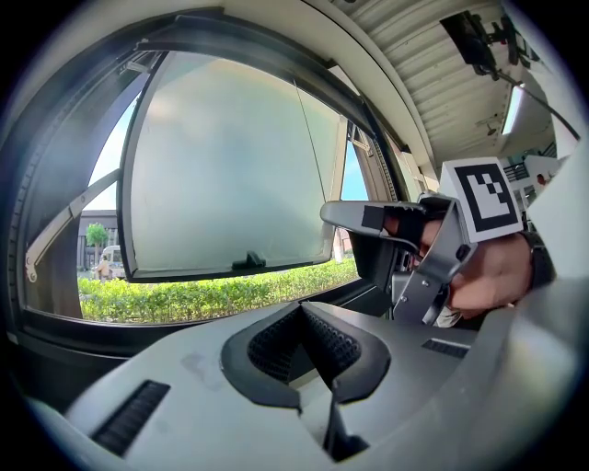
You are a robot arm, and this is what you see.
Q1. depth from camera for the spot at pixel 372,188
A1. 521 mm.

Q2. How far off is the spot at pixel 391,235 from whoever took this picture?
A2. 105 mm.

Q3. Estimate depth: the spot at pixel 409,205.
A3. 93 mm.

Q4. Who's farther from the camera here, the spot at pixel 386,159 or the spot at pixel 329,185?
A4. The spot at pixel 329,185.

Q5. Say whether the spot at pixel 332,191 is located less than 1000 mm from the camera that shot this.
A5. Yes.

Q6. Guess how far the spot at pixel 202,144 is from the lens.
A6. 325 mm.

